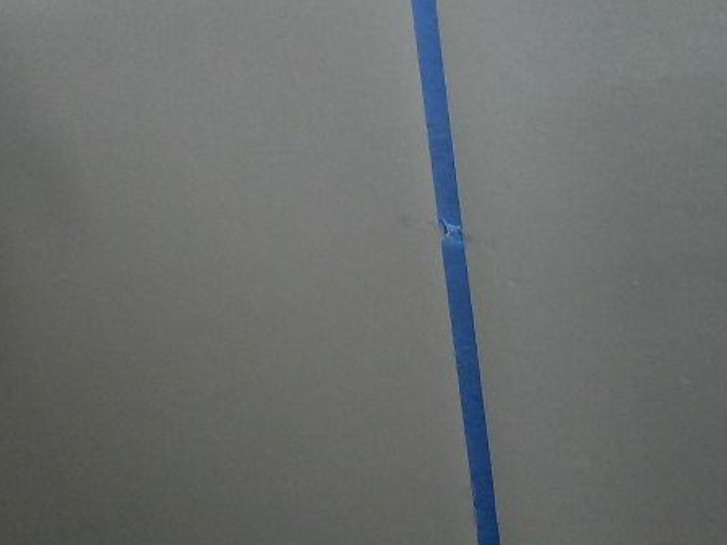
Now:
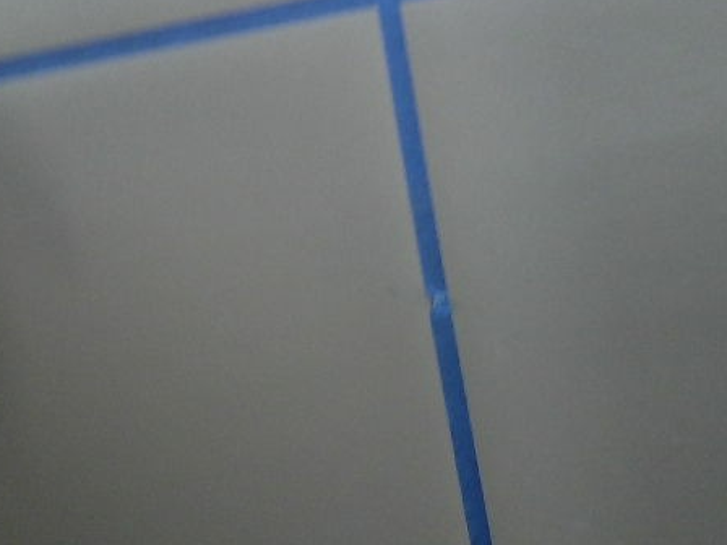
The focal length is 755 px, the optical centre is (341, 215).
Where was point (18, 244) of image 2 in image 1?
[16, 157]
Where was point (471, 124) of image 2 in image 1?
[495, 50]
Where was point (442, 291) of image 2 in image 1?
[456, 222]
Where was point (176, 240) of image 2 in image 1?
[181, 160]
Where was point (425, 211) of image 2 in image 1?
[443, 140]
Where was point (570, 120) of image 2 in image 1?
[597, 51]
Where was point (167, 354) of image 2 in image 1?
[169, 277]
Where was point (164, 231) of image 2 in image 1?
[170, 149]
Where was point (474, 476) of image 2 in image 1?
[478, 412]
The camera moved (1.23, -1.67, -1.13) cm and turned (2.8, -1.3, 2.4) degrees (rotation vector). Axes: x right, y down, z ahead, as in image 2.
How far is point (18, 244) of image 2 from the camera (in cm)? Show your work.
In image 1: (16, 157)
Lens distortion: small
Corrected for the turn = (16, 157) rotated by (-2.8, 1.3, -2.4) degrees = (35, 207)
Shift in y = 207 - 244 = -37 px
Pixels from centre = 207 - 215 = -8 px
Depth = (focal length * move down - pixels from centre * move ahead) / shift = (755 * (-1.67) - (-8) * (-1.13)) / (-37) = (-1260.85 - 9.04) / (-37) = -1269.89 / (-37) = 34.3 cm
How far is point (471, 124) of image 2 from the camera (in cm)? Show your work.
In image 1: (495, 50)
Lens distortion: small
Corrected for the turn = (495, 50) rotated by (-2.8, 1.3, -2.4) degrees = (505, 81)
Shift in y = 81 - 124 = -43 px
Pixels from centre = 81 - 215 = -134 px
Depth = (focal length * move down - pixels from centre * move ahead) / shift = (755 * (-1.67) - (-134) * (-1.13)) / (-43) = (-1260.85 - 151.42) / (-43) = -1412.27 / (-43) = 32.8 cm
